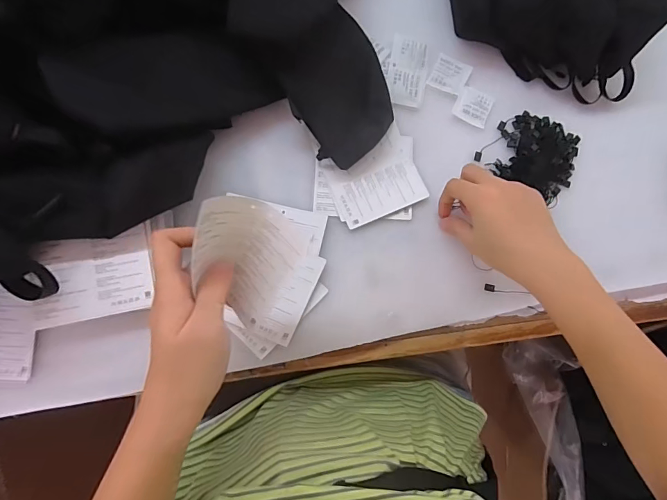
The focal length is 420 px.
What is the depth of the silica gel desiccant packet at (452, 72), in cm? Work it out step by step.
Opposite edges: (432, 68), (466, 83)
Physical size ~ 4.0 cm
Apparent size = sqrt((466 - 432)**2 + (83 - 68)**2) = 37 px
Distance from the camera = focal length * physical size / apparent size = 420 * 4.0 / 37 = 45.4 cm
